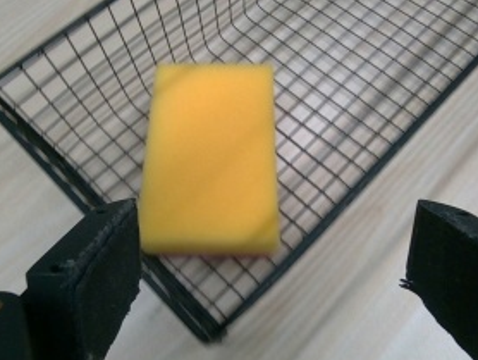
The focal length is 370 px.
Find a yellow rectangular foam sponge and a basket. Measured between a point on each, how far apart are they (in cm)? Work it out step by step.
Yellow rectangular foam sponge: pixel (208, 198), depth ≈ 18.3 cm
Basket: pixel (372, 52), depth ≈ 25.3 cm
Difference across the image ≈ 14.5 cm
Depth difference = 25.3 - 18.3 = 7.0 cm
Total distance = sqrt(difference across the image^2 + depth difference^2) = sqrt(14.5^2 + 7.0^2) = 16.1 cm
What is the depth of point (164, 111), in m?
0.202
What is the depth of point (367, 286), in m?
0.201
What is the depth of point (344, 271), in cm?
20.4
